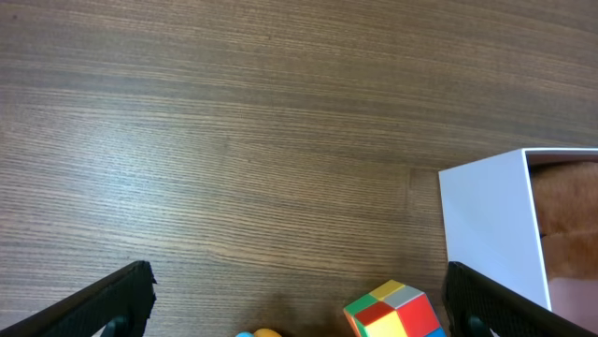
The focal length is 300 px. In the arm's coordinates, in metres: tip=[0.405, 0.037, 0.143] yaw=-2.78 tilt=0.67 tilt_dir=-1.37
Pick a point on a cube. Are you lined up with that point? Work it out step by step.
Cube: at (397, 314)
Going straight down, the gripper lands at: (273, 248)
Gap right in the picture ~ 0.082 m
Gap up in the picture ~ -0.041 m
Picture right, in the arm's axes = (cos(yaw), sin(yaw)) = (cos(-2.78), sin(-2.78)) = (-0.935, -0.354)
Picture up, in the arm's axes = (-sin(yaw), cos(yaw)) = (0.354, -0.935)
Move = gap right * picture right + gap up * picture up = 0.082 * (-0.935, -0.354) + (-0.041) * (0.354, -0.935) = (-0.091, 0.009) m
Target = tip + move = (0.405, 0.037) + (-0.091, 0.009) = (0.314, 0.046) m
Distance to move = sqrt((-0.091)**2 + 0.009**2) = 0.091 m
Lined up (within 0.02 m)? 0.091 >= 0.02, so no
